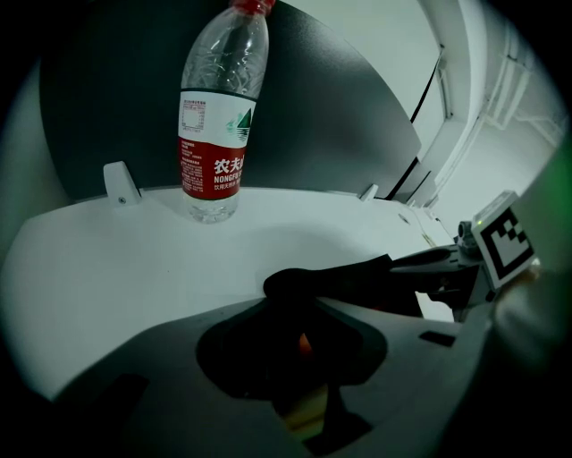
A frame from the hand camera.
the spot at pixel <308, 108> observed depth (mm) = 143
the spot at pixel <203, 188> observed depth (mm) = 105
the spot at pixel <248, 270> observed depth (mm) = 125
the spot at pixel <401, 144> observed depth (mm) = 255
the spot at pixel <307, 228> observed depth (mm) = 196
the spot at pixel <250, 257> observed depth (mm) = 135
